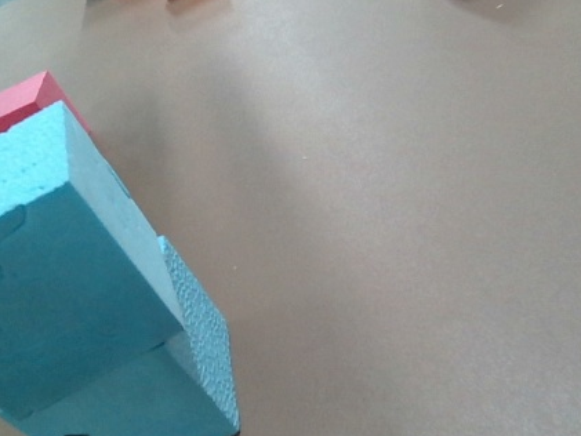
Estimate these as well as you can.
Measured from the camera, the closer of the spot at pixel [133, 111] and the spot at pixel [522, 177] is the spot at pixel [522, 177].
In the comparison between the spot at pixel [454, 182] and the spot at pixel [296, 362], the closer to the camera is the spot at pixel [296, 362].
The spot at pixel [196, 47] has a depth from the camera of 20.7 in.
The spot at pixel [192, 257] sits 11.4 in from the camera.
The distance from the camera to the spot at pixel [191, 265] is 11.2 in.
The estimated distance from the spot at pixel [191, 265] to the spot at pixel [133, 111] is 9.1 in.
